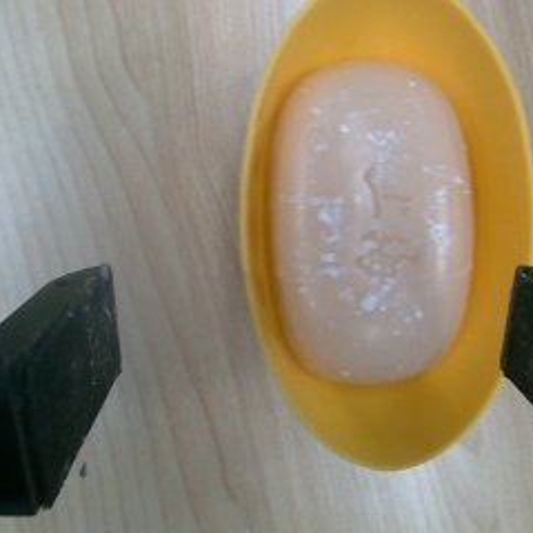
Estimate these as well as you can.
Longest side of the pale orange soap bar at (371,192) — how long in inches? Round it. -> 3
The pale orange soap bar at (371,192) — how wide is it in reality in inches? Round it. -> 2
